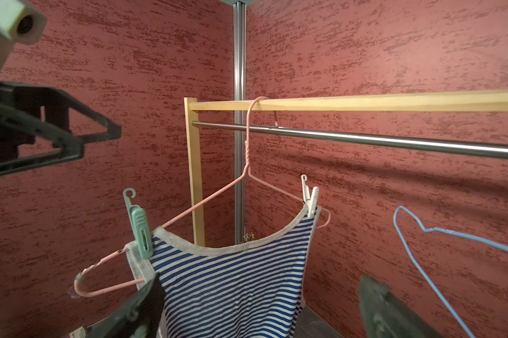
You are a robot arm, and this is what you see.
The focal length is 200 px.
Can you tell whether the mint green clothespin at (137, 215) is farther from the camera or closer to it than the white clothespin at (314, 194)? Closer
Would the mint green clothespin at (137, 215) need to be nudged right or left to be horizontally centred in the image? Right
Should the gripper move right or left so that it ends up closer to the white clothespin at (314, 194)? Right
